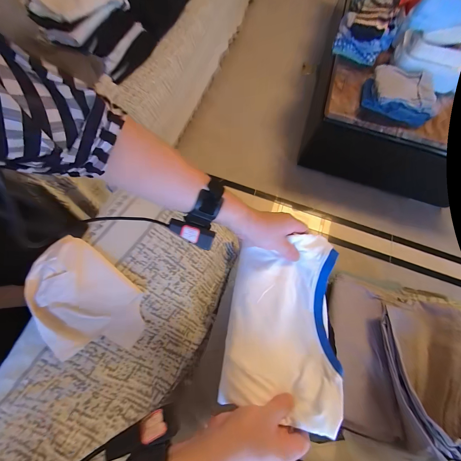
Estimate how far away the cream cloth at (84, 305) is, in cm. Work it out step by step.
Opposite edges: (67, 236), (67, 360)
Actual size ~ 27.7 cm
Size in the image = 360 - 236 = 124 px
Focal length ~ 220 px
Depth = focal length * actual size / size in the image = 220 * 27.7 / 124 = 49.1 cm
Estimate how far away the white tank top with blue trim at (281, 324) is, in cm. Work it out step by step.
Opposite edges: (311, 234), (284, 424)
Actual size ~ 29.3 cm
Size in the image = sqrt((311 - 284)**2 + (424 - 234)**2) = 192 px
Depth = focal length * actual size / size in the image = 220 * 29.3 / 192 = 33.6 cm
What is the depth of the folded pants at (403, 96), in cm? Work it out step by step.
Opposite edges: (362, 87), (436, 104)
Actual size ~ 32.2 cm
Size in the image = sqrt((436 - 362)**2 + (104 - 87)**2) = 76 px
Depth = focal length * actual size / size in the image = 220 * 32.2 / 76 = 93.2 cm
